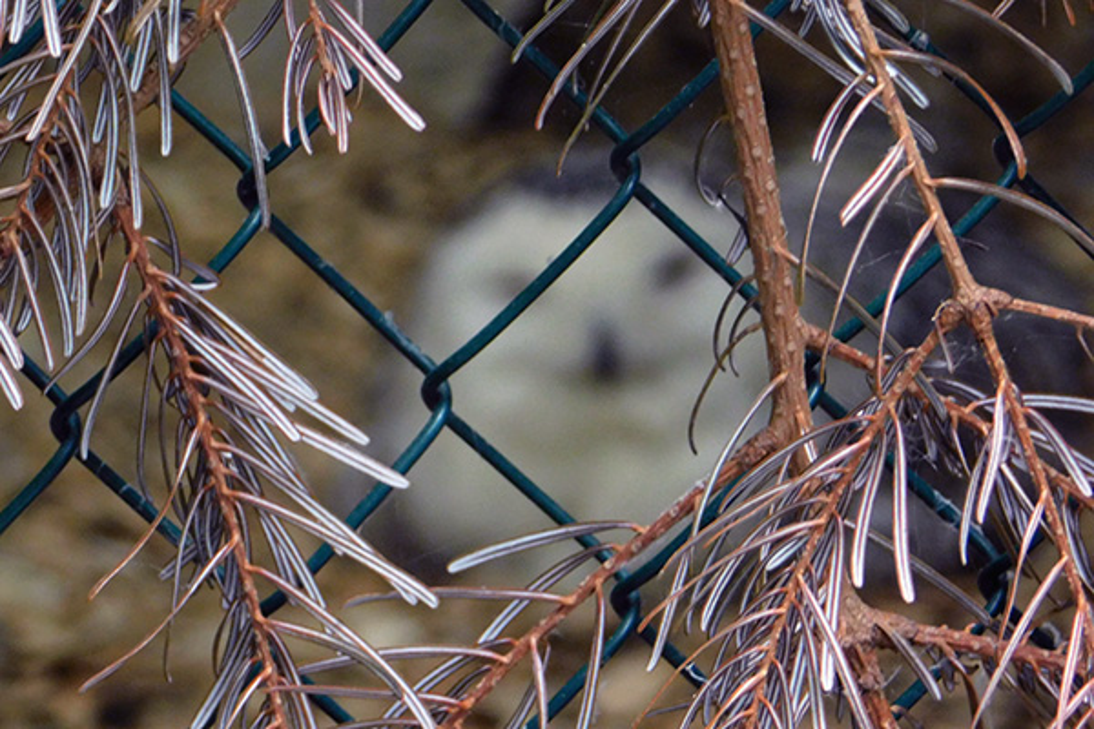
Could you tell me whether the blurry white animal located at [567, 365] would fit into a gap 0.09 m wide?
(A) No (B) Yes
A
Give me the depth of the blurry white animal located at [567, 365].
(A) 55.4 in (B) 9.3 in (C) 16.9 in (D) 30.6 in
D
